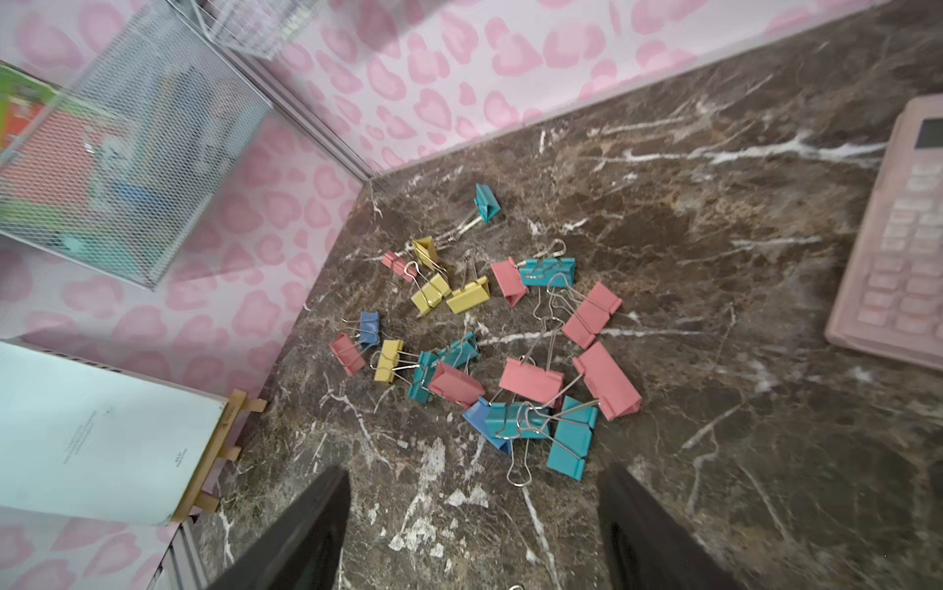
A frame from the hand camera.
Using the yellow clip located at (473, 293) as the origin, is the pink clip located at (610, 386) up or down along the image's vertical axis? Down
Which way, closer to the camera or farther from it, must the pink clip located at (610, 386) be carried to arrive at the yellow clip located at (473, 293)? Farther
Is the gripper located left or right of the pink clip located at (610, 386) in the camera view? Left
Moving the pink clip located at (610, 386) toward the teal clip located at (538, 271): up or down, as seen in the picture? Up
